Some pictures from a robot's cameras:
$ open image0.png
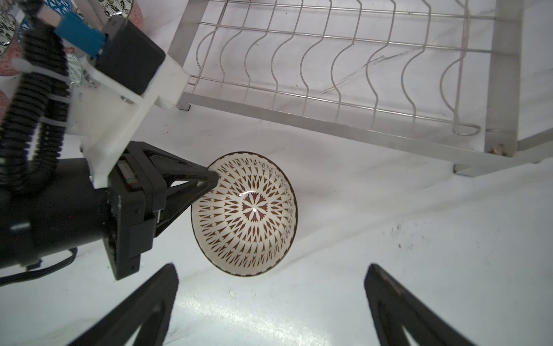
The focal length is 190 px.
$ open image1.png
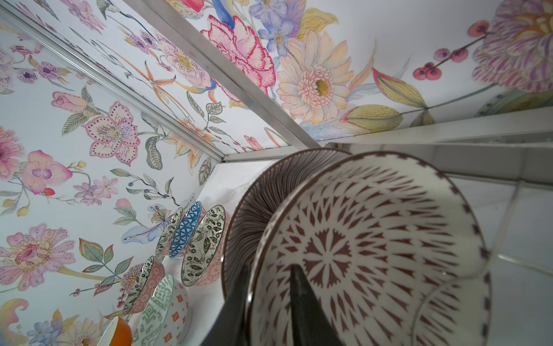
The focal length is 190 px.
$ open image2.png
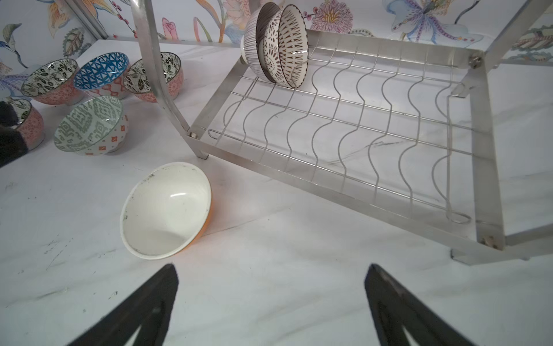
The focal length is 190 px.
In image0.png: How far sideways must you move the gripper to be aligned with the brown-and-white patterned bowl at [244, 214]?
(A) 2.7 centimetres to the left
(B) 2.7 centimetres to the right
A

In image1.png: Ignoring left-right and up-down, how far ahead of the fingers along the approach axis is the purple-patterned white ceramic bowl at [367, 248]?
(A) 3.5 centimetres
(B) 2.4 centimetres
B

